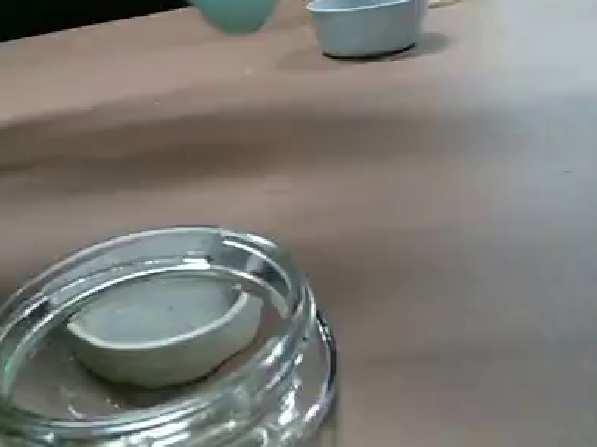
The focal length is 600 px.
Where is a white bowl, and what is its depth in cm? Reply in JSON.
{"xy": [363, 24], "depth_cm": 55.4}
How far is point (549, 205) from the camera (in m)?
0.28
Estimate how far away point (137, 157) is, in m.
0.43
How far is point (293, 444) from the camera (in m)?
0.13
